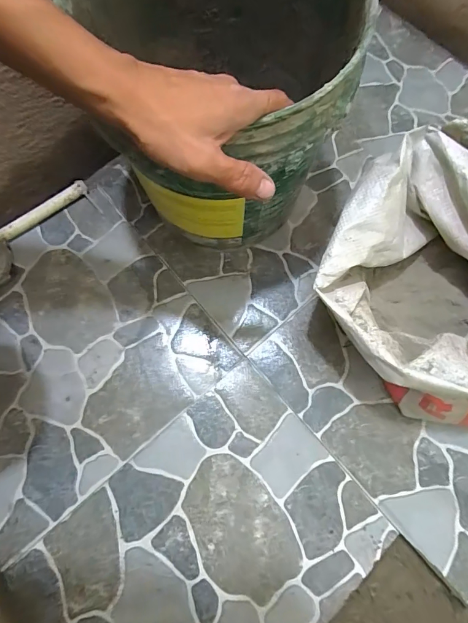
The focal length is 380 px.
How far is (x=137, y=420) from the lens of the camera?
555 mm

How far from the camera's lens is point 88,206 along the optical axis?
63.4cm

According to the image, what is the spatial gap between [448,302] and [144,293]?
0.458m

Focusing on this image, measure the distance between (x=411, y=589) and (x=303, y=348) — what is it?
1.051 feet

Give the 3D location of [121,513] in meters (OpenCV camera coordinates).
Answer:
(-0.146, 0.258, 0.523)

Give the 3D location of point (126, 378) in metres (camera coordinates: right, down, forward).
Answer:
(-0.157, 0.095, 0.568)

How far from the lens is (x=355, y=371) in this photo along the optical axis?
571 millimetres

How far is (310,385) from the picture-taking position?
22.31 inches

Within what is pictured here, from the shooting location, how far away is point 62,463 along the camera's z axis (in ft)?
1.752

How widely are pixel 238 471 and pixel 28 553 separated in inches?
10.98

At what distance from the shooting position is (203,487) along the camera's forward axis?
533 millimetres

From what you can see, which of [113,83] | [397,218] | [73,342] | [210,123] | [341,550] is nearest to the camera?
[113,83]

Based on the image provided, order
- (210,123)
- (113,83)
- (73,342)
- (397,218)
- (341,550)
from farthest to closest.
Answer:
(73,342), (341,550), (397,218), (210,123), (113,83)

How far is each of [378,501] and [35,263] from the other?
60.8cm

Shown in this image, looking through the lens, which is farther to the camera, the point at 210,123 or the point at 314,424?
the point at 314,424

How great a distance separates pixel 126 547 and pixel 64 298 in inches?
13.84

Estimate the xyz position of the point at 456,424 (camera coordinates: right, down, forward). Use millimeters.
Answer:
(295, 147, 526)

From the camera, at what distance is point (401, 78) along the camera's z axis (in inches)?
27.11

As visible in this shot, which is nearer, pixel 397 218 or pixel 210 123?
pixel 210 123

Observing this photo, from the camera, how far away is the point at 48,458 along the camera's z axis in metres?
0.535

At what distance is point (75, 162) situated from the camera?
23.68 inches

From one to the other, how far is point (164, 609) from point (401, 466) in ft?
1.134

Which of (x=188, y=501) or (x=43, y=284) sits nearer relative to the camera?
(x=188, y=501)
